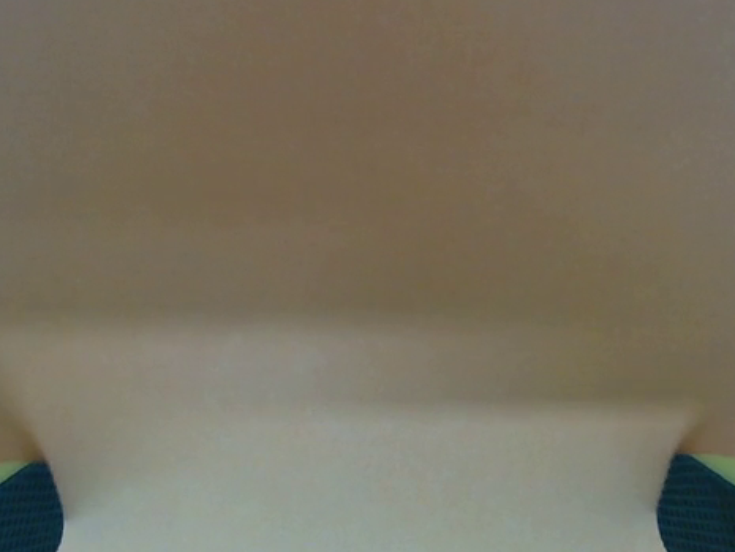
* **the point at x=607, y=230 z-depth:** 0.075 meters
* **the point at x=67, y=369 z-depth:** 0.082 meters
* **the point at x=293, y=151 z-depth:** 0.069 meters
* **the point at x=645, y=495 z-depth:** 0.097 meters
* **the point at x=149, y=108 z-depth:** 0.066 meters
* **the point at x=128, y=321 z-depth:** 0.079 meters
